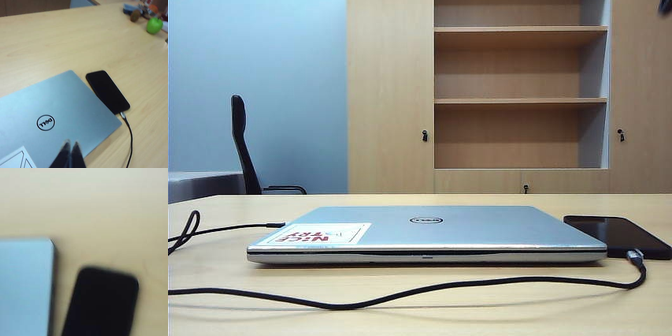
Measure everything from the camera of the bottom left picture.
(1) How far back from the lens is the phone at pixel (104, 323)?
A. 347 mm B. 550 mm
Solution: A.
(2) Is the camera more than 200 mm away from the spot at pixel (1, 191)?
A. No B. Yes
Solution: B.
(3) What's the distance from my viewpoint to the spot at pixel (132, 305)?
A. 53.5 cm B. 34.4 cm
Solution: B.
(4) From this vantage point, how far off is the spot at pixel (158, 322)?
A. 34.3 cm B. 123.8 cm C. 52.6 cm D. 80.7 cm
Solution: A.
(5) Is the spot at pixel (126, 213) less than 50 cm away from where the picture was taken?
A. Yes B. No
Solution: A.
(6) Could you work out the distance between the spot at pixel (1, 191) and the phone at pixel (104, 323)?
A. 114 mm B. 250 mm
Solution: B.
